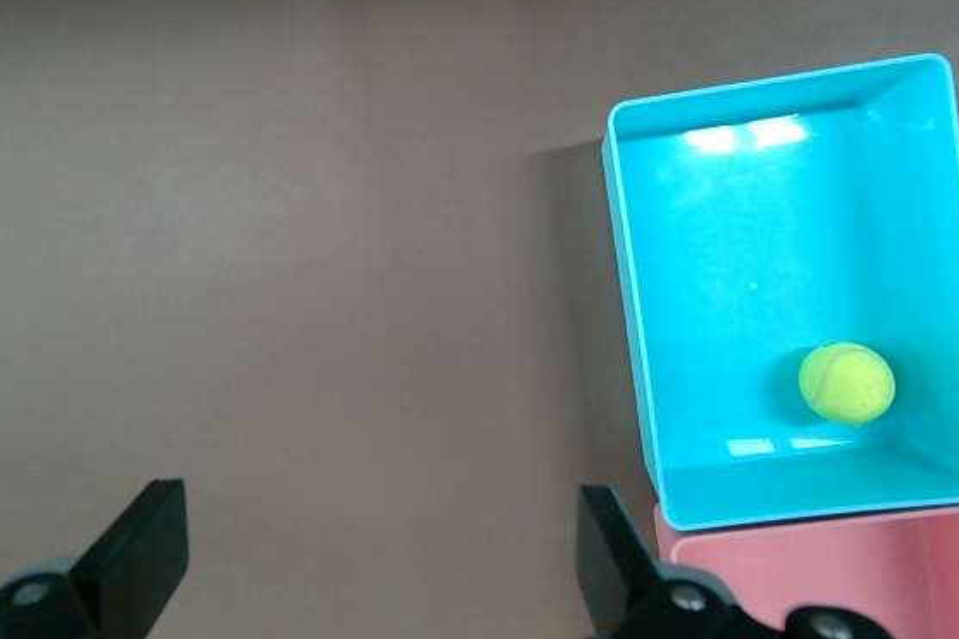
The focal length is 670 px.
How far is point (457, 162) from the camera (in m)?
0.594
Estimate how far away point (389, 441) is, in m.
0.600
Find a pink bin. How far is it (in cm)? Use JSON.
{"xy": [903, 569], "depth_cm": 55.4}
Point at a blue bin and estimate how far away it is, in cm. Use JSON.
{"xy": [792, 210], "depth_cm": 56.9}
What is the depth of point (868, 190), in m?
0.562
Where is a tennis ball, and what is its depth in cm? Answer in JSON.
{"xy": [846, 379], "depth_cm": 51.4}
